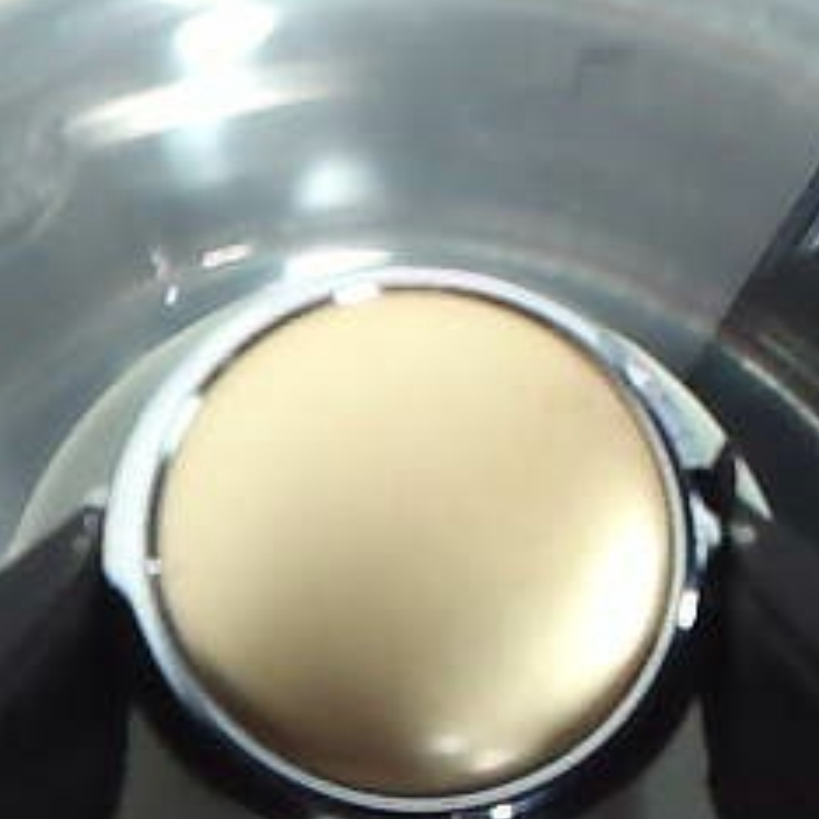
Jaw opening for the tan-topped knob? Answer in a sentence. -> A grasp on the tan-topped knob requires a jaw opening of about 3.6 centimeters.
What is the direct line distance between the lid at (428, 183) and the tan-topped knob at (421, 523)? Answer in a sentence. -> The estimated distance from the tan-topped knob at (421, 523) to the lid at (428, 183) is 12.3 centimeters.
